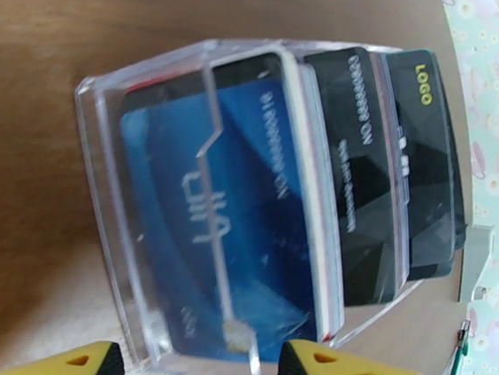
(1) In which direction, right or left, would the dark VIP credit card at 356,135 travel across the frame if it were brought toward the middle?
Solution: left
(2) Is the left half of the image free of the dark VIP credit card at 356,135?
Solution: yes
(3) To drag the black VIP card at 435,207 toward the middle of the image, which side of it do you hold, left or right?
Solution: left
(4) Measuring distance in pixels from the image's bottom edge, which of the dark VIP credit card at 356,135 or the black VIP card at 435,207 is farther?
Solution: the dark VIP credit card
